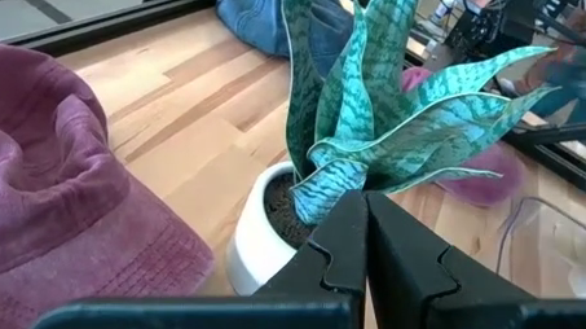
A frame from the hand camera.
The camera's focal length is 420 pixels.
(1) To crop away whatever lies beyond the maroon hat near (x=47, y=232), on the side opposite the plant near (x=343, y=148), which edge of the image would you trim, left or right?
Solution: Left
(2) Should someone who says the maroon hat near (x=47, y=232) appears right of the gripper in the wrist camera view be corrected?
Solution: Yes
